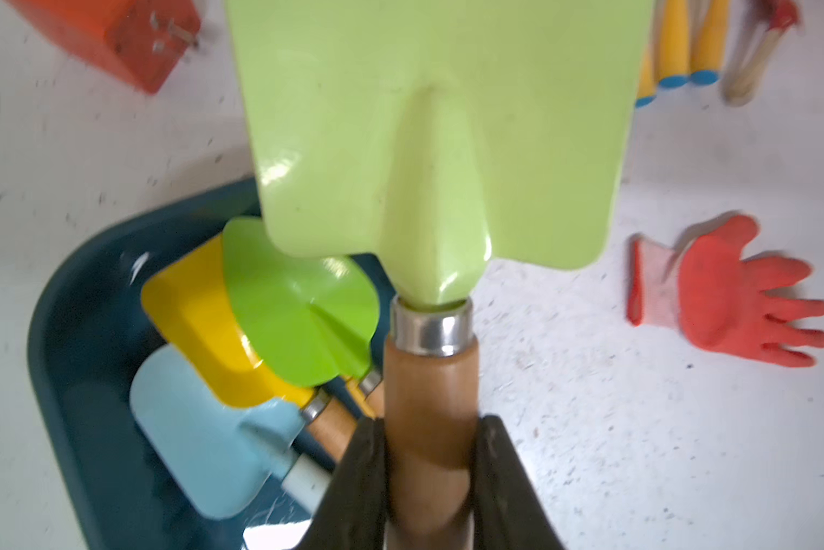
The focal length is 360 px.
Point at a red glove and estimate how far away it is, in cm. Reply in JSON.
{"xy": [700, 290], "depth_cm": 32.4}
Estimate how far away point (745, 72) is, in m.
0.38
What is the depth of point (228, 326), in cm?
19.1
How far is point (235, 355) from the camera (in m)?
0.19
